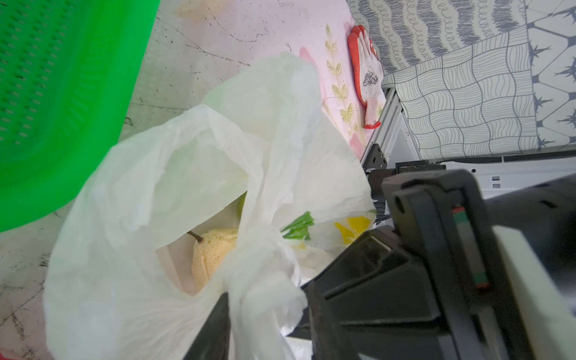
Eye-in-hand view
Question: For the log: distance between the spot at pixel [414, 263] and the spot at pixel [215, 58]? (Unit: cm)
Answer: Approx. 29.5 cm

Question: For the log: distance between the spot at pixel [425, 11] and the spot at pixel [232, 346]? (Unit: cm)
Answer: Approx. 68.6 cm

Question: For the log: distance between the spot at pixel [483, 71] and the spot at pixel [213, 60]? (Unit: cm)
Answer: Approx. 61.7 cm

